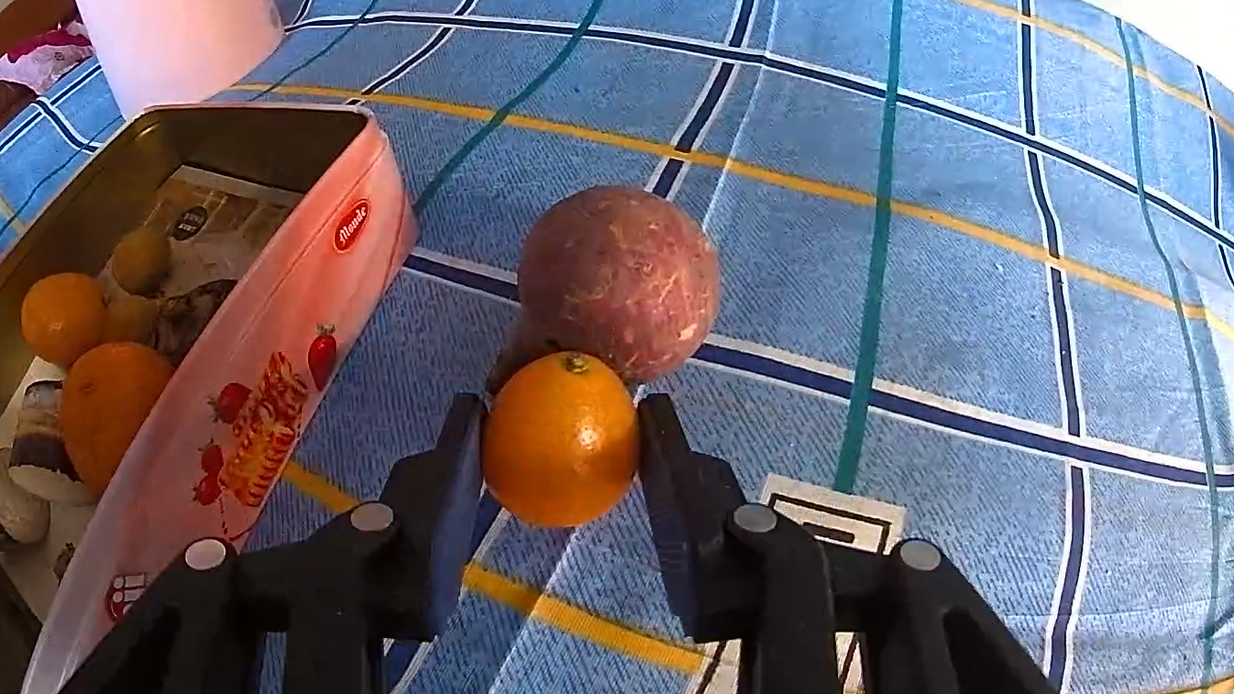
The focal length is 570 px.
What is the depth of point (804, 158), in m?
0.198
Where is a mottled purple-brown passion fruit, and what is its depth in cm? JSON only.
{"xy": [620, 282], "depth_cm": 11.2}
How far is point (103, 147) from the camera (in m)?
0.183
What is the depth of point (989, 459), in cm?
11.1
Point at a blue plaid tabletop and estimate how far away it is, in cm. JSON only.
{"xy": [964, 111], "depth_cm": 20.3}
